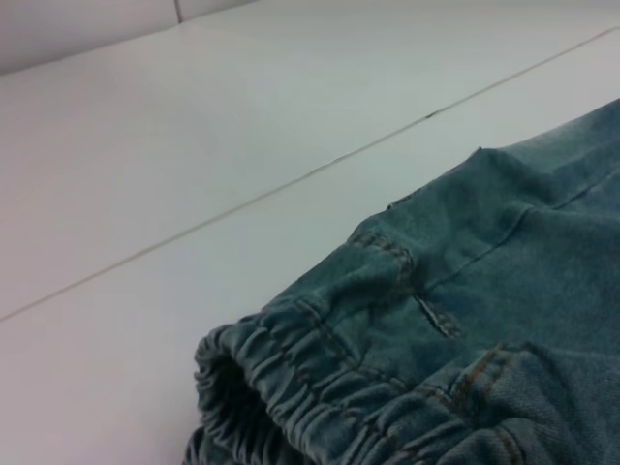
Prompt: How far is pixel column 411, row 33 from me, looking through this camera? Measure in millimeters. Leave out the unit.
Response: 764

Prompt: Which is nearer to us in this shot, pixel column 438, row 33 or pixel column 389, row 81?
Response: pixel column 389, row 81

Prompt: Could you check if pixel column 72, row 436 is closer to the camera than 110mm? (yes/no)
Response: No.

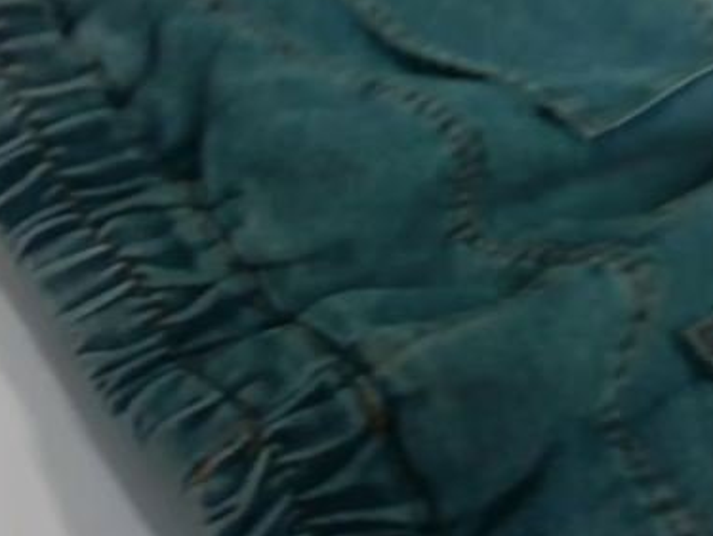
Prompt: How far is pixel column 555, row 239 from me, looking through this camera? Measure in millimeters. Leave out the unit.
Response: 303

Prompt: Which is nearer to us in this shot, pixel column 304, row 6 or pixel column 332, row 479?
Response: pixel column 332, row 479

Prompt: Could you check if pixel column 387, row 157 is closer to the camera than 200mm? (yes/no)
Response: No.

